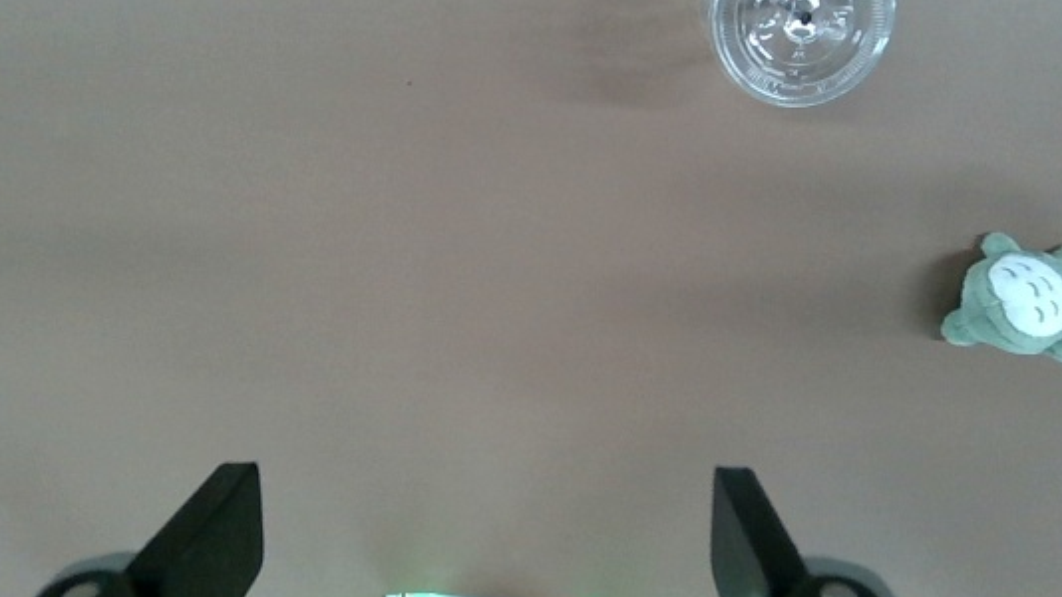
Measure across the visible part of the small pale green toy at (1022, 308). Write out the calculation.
Actual size ≈ 7.7 cm
Opposite edges: (1015, 353), (1033, 251)
Size in the image = √((1033 − 1015)² + (353 − 251)²) = 104 px
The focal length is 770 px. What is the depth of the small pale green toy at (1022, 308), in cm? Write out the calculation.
Distance = focal length × actual size ÷ size in the image = 770 × 7.7 ÷ 104 = 57.0 cm
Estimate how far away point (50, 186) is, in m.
0.588
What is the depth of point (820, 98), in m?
0.432
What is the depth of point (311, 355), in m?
0.633
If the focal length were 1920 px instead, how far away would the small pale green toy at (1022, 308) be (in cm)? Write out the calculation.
Distance = focal length × actual size ÷ size in the image = 1920 × 7.7 ÷ 104 = 142.2 cm
